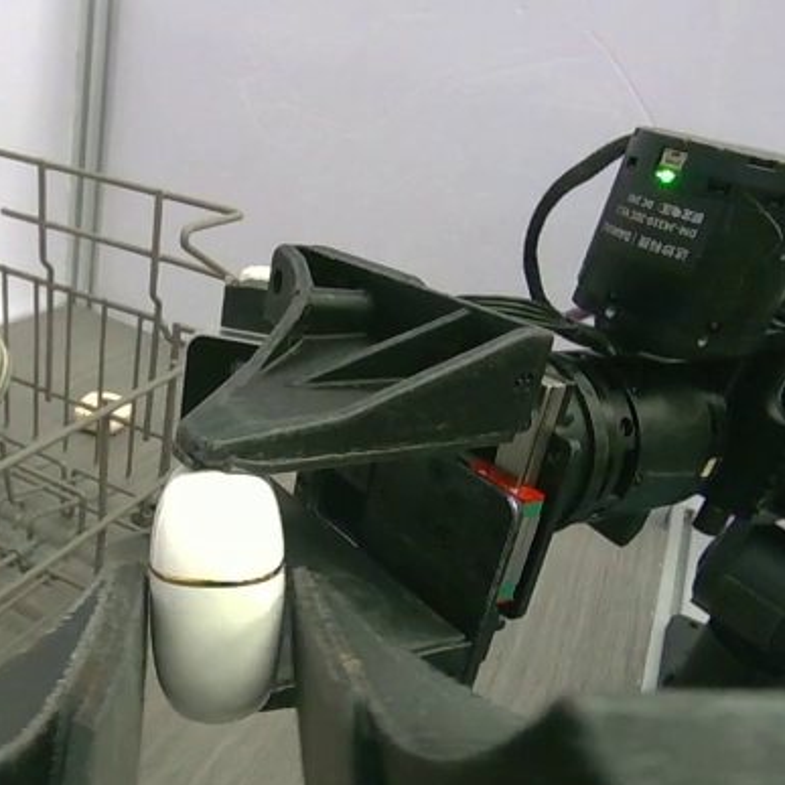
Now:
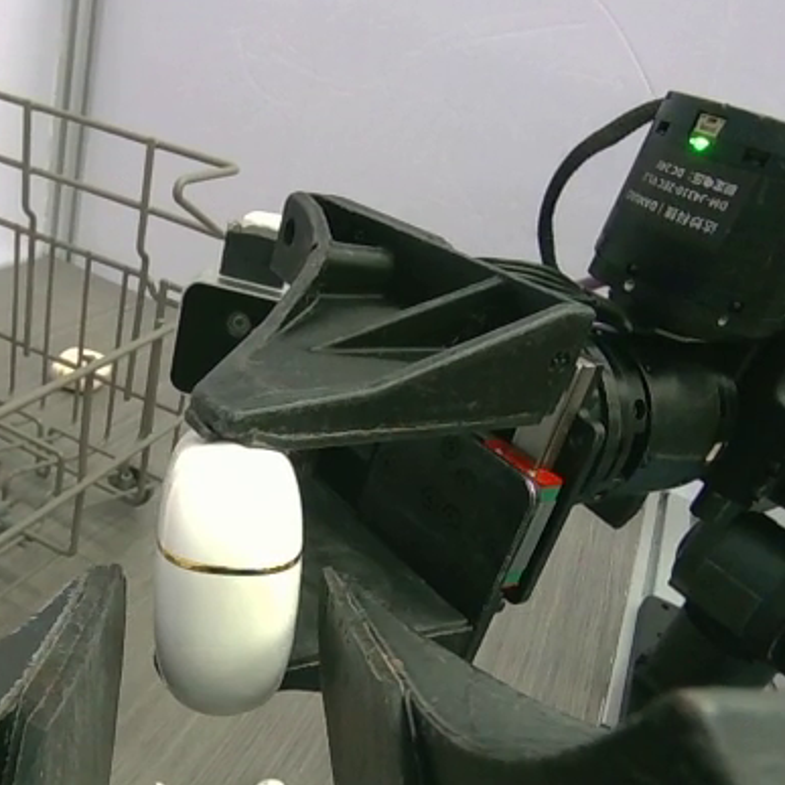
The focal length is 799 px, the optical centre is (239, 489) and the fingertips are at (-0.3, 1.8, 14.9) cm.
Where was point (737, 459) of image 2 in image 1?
[734, 473]
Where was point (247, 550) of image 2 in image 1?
[228, 564]
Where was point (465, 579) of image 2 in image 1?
[461, 597]
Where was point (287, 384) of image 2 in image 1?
[264, 415]
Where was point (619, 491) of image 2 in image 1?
[617, 509]
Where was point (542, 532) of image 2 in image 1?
[530, 547]
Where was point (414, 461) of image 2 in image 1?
[406, 488]
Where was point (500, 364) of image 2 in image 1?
[464, 386]
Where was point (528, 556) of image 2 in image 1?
[519, 571]
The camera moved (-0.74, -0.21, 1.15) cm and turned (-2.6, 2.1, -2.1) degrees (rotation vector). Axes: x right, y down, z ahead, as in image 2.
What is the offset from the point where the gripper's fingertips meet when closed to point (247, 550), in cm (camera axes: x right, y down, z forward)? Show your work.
Match in image 1: (228, 564)
Lens distortion: small
Without the rotation = (228, 564) rotated by (2.6, -2.1, 2.1) degrees = (197, 527)
Shift in x = 197 − 247 = -50 px
Pixels from centre = 197 − 239 = -42 px
Depth = (focal length × move right − pixels from centre × move ahead) / shift = (799 × (-0.74) − (-42) × 1.15) / (-50) = (-591.26 − (-48.3)) / (-50) = -542.96 / (-50) = 10.9 cm
Right of the camera = (x − centre x) × depth / focal length = (247 − 239) × 10.9 / 799 = 0.1 cm
Down from the camera = (y − centre y) × depth / focal length = (550 − 489) × 10.9 / 799 = 0.8 cm
From the fingertips = (right, down, depth) − fingertips = (0.1, 0.8, 10.9) − (-0.3, 1.8, 14.9) = (0.4, -1.0, -4.0) cm
Between the fingers? no
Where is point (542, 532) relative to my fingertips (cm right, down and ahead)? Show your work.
Match in image 1: (530, 547)
Lens distortion: small
Without the rotation = (530, 547) rotated by (2.6, -2.1, 2.1) degrees = (495, 520)
Shift in x = 495 − 542 = -47 px
Pixels from centre = 495 − 239 = 256 px
Depth = (focal length × move right − pixels from centre × move ahead) / shift = (799 × (-0.74) − 256 × 1.15) / (-47) = (-591.26 − 294.4) / (-47) = -885.66 / (-47) = 18.8 cm
Right of the camera = (x − centre x) × depth / focal length = (542 − 239) × 18.8 / 799 = 7.1 cm
Down from the camera = (y − centre y) × depth / focal length = (532 − 489) × 18.8 / 799 = 1.0 cm
From the fingertips = (right, down, depth) − fingertips = (7.1, 1.0, 18.8) − (-0.3, 1.8, 14.9) = (7.4, -0.8, 3.9) cm
Between the fingers? no
